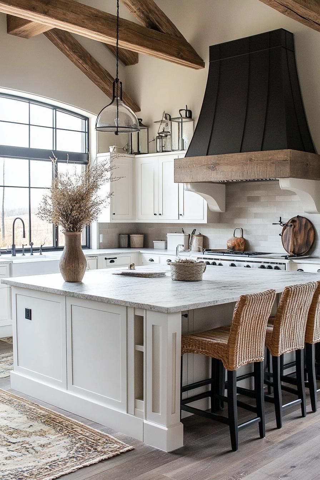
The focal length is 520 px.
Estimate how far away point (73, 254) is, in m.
4.094
